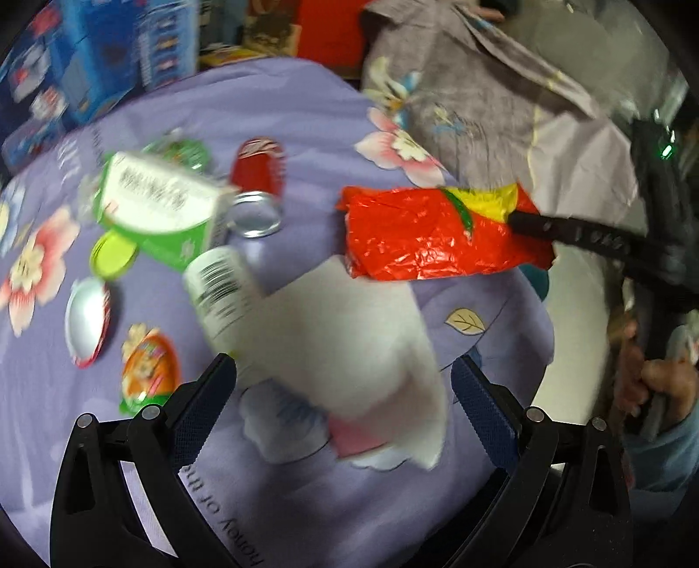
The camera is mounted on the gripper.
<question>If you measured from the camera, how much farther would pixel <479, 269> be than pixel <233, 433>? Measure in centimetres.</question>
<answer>2.4</answer>
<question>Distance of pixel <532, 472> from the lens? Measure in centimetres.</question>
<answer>3.9</answer>
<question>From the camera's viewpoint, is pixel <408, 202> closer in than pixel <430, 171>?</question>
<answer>Yes</answer>
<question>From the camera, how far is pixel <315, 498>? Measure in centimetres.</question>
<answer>14.5</answer>
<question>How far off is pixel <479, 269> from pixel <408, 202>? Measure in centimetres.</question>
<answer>7.2</answer>
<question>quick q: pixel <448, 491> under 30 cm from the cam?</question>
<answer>Yes</answer>
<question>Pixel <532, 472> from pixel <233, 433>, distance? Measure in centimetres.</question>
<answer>17.9</answer>
